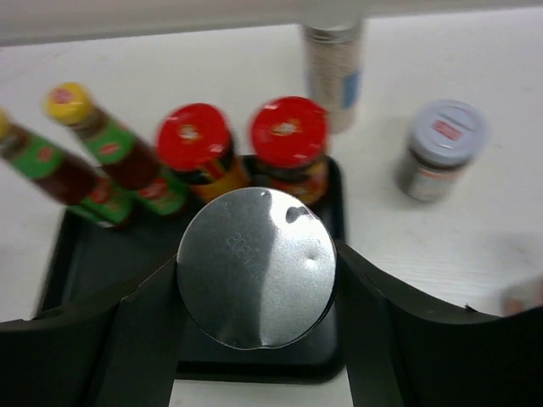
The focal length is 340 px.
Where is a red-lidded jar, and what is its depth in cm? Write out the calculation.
Position in the image: (289, 127)
Endpoints: (256, 151), (326, 149)
Size in the image = sqrt((326 - 256)**2 + (151 - 149)**2) = 70 px
Real size ~ 5.5 cm
Depth = focal length * real size / size in the image = 340 * 5.5 / 70 = 26.7 cm
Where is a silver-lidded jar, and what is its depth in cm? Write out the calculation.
Position in the image: (257, 253)
Endpoints: (256, 187), (256, 348)
Size in the image = 348 - 187 = 161 px
Real size ~ 5.4 cm
Depth = focal length * real size / size in the image = 340 * 5.4 / 161 = 11.4 cm
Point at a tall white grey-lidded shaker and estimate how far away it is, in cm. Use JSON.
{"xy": [331, 23], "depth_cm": 28.7}
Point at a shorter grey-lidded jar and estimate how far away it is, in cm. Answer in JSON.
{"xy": [450, 131], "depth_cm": 28.7}
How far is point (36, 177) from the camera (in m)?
0.295
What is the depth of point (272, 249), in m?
0.115
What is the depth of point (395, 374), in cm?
7.2
